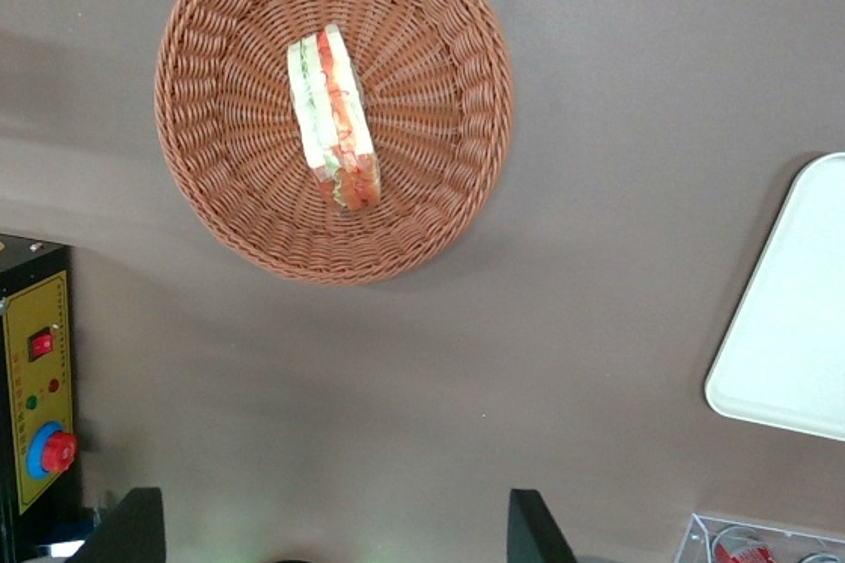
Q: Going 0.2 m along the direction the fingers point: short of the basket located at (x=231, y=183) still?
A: yes
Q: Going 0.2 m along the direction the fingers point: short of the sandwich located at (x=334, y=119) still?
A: yes
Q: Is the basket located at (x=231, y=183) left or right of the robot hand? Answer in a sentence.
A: To bring the tool in line with the basket located at (x=231, y=183), nudge it left.
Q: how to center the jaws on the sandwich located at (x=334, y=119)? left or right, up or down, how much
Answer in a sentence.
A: The in-plane displacement between the gripper axis and the sandwich located at (x=334, y=119) amounts to 0.02 m left and 0.14 m up.
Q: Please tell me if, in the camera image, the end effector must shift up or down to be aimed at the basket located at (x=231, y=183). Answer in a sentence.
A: To point straight at the basket located at (x=231, y=183), the robot's hand shifts in its camera picture up.
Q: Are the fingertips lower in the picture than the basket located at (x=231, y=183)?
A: Yes.
